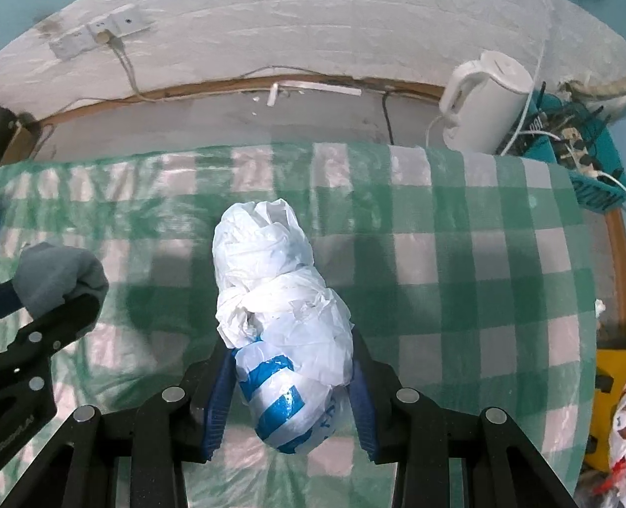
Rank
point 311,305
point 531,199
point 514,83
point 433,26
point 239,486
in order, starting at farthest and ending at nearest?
point 433,26 → point 514,83 → point 531,199 → point 239,486 → point 311,305

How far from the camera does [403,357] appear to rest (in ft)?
0.622

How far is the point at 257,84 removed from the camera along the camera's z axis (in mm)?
718

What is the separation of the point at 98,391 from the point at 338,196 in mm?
242

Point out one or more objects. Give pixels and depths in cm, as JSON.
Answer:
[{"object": "green checked tablecloth", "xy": [477, 257], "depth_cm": 20.1}, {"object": "white kettle", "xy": [484, 98], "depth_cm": 46.9}, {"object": "knotted white plastic bag", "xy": [276, 302], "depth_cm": 9.6}]

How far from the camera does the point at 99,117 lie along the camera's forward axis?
0.755 m

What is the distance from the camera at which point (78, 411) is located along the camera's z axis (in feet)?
0.186

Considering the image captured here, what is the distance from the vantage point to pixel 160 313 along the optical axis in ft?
0.666

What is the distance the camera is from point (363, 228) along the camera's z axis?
0.689 feet

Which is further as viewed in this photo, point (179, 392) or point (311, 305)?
point (311, 305)

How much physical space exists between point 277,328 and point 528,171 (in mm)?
237

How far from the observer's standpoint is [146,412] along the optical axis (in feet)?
0.210

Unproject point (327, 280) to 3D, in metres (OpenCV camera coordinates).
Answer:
(0.009, 0.018, 0.205)

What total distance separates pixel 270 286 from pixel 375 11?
673mm

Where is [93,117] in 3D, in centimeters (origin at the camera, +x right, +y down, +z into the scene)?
(-72.5, -46.9, 75.8)

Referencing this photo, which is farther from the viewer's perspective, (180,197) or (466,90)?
(466,90)

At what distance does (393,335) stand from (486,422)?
0.433 feet

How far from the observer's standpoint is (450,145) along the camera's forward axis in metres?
0.650
